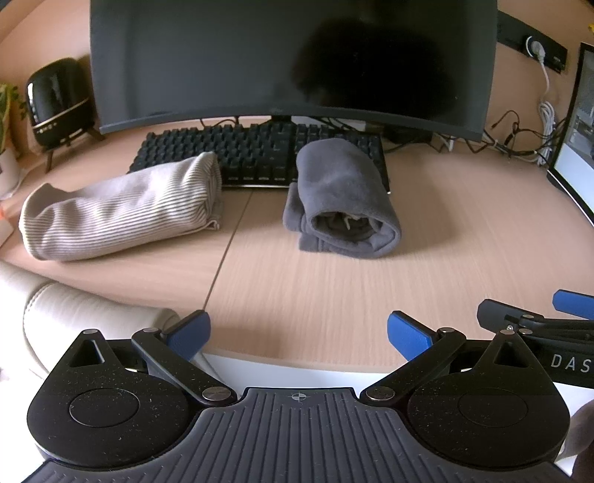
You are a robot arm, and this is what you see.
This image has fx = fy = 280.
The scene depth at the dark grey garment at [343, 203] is 26.0cm.
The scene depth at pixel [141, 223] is 27.8cm.
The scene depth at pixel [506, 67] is 40.6cm.
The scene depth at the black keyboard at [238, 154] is 40.2cm.
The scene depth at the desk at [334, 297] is 26.9cm.
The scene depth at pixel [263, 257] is 30.5cm.
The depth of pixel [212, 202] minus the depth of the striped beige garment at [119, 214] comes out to 6.1cm.
